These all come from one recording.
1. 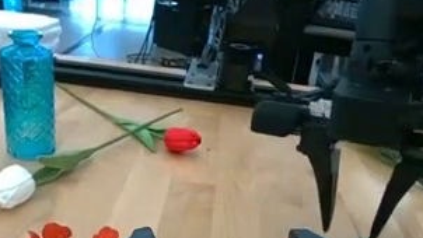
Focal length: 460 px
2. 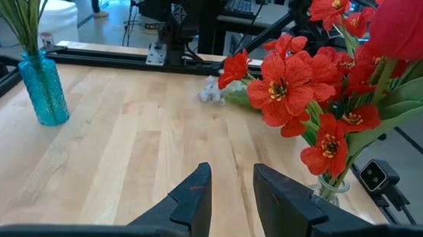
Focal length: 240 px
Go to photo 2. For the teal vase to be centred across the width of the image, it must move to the right.
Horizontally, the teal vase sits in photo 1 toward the left.
